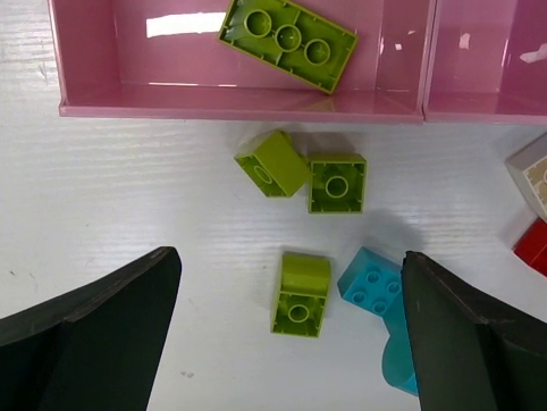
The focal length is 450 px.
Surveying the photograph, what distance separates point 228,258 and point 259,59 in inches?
4.94

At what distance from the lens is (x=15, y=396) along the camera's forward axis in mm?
70

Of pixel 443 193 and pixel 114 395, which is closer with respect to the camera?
pixel 114 395

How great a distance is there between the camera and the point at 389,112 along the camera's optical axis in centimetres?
18.5

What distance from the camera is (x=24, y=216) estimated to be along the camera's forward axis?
0.900 ft

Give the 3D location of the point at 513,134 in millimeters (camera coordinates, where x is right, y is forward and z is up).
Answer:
(147, 263, 44)

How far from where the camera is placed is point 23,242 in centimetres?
28.0

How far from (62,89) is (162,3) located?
8.3 centimetres

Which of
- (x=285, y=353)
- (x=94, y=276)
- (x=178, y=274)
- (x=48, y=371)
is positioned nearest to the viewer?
(x=48, y=371)

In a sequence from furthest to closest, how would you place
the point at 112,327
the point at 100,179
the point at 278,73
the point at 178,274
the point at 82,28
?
the point at 100,179 > the point at 278,73 > the point at 82,28 > the point at 178,274 > the point at 112,327

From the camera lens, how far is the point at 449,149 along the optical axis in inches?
10.46

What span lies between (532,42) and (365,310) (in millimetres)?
179

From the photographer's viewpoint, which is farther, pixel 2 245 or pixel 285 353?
pixel 285 353

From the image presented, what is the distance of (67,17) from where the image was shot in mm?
181

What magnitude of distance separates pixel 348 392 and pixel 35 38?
304 mm

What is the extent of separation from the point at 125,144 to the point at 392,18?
0.161 metres

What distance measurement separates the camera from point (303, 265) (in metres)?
0.279

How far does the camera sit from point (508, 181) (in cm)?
27.4

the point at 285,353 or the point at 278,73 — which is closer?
the point at 278,73

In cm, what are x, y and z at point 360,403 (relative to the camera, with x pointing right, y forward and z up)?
(6.6, 33.4, -15.1)

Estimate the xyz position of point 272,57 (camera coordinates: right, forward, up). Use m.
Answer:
(0.000, 0.228, 0.075)

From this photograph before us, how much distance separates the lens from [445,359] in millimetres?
97

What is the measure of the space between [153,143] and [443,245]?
0.635ft
